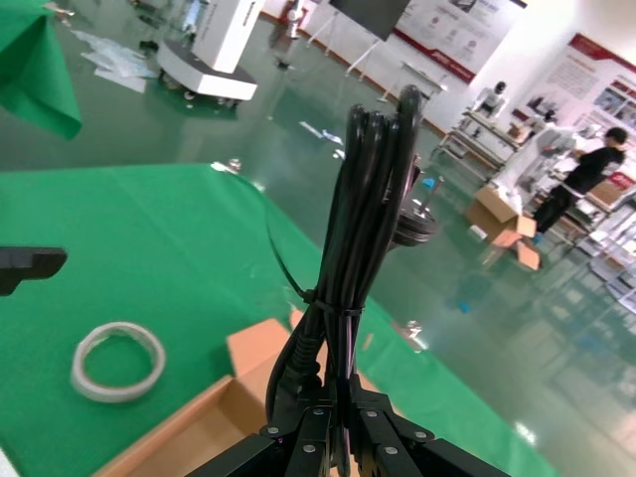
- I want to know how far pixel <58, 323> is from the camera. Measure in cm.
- 42.5cm from the camera.
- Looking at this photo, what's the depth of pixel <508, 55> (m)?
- The depth is 6.414m.
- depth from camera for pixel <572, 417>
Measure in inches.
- Roughly 104.2in.
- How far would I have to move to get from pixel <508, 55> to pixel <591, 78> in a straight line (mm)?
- Roughly 1304mm in a straight line.
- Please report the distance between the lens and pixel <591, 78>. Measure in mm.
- Maybe 6020mm.
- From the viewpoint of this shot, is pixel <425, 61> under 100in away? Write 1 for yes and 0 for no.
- 0
